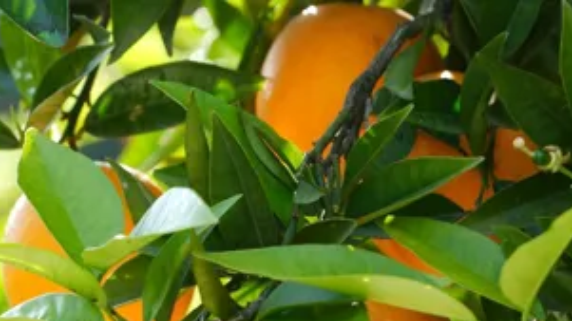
what is distance of the spot at (242, 6) to the camera
A rough figure will do. Answer: about 108 centimeters
what is distance of the green leaf at (346, 276) to the camera
A rough figure will do. Answer: about 74 centimeters
Say the depth of the spot at (542, 42). A rough figure will do. Answer: about 95 centimeters
